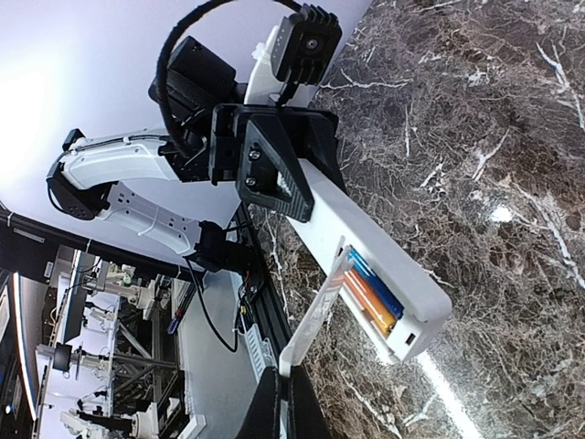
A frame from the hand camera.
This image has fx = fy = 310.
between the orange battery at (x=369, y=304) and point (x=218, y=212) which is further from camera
Point (x=218, y=212) sits farther back.
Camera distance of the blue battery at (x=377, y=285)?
I'd say 12.8 cm.
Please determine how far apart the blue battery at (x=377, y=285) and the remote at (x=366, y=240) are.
Roughly 2.1 cm.
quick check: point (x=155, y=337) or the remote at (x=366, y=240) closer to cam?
It's the remote at (x=366, y=240).
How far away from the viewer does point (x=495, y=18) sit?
I'd say 29.5 cm.
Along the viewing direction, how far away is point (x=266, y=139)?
It's 19.3 cm away.
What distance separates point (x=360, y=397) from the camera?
Roughly 32.9 cm from the viewpoint.
